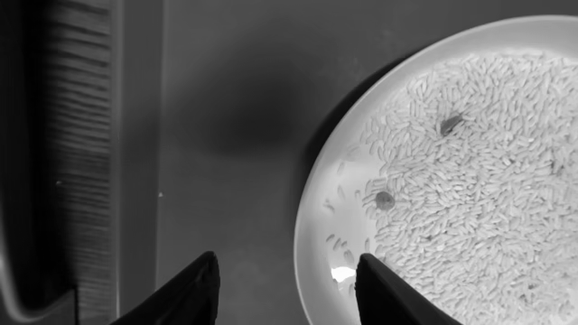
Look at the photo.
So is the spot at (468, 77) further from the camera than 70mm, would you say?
Yes

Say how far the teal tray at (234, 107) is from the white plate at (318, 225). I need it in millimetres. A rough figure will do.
Approximately 71mm

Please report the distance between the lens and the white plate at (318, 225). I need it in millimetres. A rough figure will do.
Approximately 148mm

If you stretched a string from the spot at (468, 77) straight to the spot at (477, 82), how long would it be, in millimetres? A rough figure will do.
Approximately 5mm

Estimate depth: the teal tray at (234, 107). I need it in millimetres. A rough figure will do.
Approximately 138mm

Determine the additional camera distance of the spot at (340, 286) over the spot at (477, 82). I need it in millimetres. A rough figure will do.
Approximately 22mm

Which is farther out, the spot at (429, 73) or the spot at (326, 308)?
The spot at (326, 308)

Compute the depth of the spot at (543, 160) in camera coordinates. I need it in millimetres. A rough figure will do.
Approximately 143mm

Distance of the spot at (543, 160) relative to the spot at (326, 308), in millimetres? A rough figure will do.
Approximately 132mm

